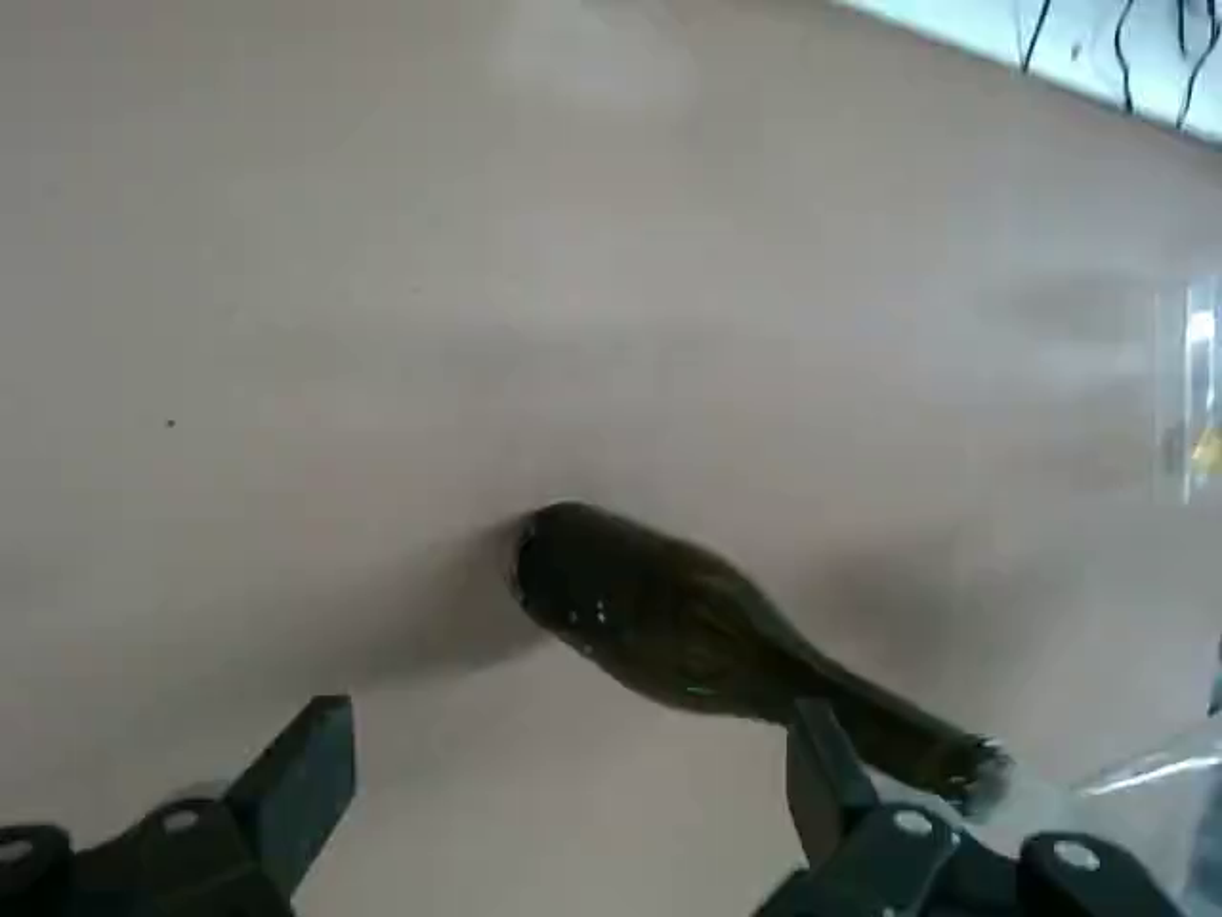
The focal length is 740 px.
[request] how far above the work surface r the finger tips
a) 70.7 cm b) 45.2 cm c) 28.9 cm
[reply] c) 28.9 cm
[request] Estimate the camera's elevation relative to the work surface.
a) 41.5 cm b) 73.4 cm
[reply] a) 41.5 cm
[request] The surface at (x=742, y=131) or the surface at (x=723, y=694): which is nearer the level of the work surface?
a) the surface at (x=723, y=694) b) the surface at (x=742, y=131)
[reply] b) the surface at (x=742, y=131)
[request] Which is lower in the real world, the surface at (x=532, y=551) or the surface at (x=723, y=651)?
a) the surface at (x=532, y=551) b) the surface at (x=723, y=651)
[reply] a) the surface at (x=532, y=551)
